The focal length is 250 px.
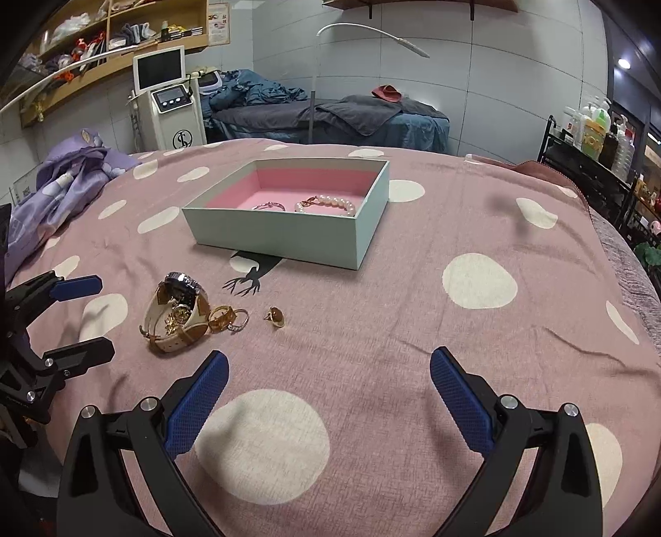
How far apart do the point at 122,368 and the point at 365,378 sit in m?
0.180

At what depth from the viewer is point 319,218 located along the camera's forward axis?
0.619 feet

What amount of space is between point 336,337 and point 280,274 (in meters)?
0.085

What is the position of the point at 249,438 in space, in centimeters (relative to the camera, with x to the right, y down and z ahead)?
(-4.0, 8.0, 10.5)

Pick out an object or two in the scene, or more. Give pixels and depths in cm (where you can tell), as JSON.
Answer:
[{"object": "pale green box", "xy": [289, 236], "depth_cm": 21.3}, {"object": "white machine", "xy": [170, 103], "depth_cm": 97.7}, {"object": "cream strap", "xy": [196, 318], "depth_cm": 16.2}, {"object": "massage bed", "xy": [331, 120], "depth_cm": 81.7}, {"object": "pearl bracelet", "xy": [330, 202]}, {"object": "thin silver bracelet", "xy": [269, 205]}]

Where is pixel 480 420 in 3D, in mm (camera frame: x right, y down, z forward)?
(48, 46, 62)

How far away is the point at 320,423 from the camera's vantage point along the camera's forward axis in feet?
0.379

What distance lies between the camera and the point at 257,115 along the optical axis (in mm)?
1204

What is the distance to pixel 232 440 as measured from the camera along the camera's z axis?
10.2 centimetres

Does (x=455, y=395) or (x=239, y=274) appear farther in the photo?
(x=239, y=274)

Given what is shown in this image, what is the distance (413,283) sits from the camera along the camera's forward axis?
0.629 ft

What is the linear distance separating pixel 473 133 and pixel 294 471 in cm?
149.2

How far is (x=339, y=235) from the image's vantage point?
193 millimetres

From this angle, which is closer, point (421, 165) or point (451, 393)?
point (451, 393)

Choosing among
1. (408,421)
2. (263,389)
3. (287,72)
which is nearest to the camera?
(408,421)

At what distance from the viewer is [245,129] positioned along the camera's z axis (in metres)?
1.304

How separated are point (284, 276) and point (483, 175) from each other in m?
0.356

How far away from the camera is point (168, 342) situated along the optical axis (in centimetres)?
15.0
